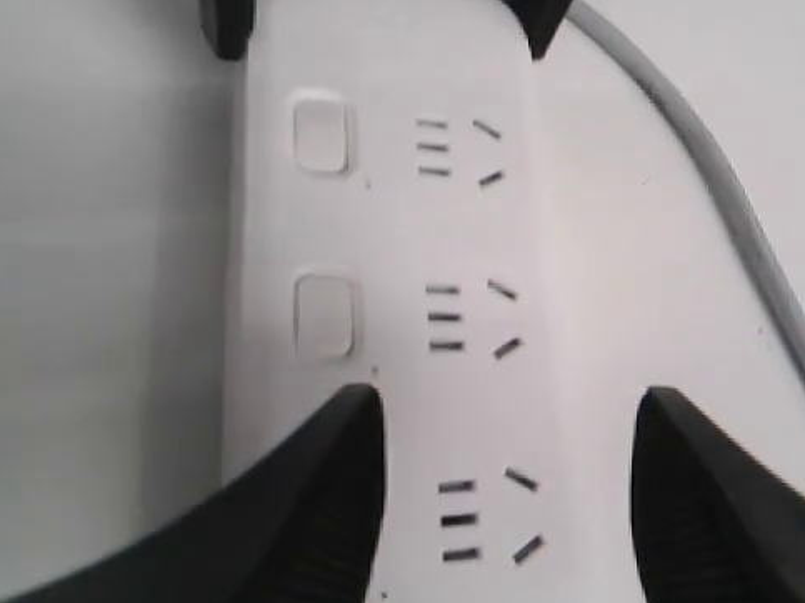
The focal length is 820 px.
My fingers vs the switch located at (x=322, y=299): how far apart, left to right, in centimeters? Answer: 3.7 cm to the left
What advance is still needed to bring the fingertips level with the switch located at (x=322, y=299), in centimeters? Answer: approximately 5.4 cm
